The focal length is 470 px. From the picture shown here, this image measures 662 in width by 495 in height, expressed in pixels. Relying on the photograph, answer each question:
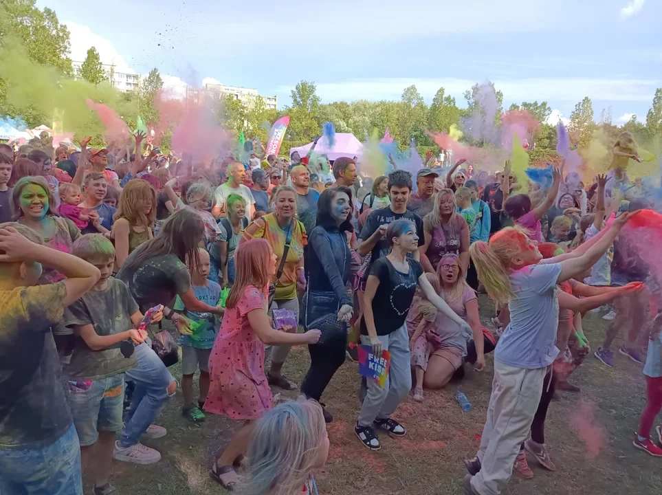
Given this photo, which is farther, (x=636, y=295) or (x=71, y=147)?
(x=71, y=147)

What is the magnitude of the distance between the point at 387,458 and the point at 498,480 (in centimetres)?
91

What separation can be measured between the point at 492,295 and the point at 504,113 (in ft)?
38.5

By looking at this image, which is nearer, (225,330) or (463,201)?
(225,330)

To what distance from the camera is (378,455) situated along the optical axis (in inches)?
144

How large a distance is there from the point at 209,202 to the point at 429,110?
40.8m

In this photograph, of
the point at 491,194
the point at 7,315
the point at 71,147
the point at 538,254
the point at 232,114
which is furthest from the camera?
the point at 232,114

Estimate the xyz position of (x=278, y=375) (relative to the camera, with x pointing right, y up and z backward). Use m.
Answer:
(-0.52, -1.27, -4.68)

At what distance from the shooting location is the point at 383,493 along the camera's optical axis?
10.6ft

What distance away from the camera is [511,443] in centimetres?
298

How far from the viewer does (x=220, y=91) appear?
1200 cm

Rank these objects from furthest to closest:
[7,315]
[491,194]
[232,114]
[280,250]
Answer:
1. [232,114]
2. [491,194]
3. [280,250]
4. [7,315]

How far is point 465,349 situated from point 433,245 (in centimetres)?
118

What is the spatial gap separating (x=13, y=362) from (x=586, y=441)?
4.30 metres

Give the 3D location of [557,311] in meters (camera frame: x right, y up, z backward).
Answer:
(1.46, -0.41, -3.02)

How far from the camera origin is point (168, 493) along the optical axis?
122 inches

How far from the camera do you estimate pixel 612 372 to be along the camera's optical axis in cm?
554

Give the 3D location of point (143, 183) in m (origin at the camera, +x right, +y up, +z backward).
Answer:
(-1.56, 0.53, -3.91)

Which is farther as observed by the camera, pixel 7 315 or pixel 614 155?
pixel 614 155

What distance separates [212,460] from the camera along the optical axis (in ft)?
11.4

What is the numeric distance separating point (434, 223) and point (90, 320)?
380 cm

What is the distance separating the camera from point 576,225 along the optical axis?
7.06 meters

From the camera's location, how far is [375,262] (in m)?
3.64
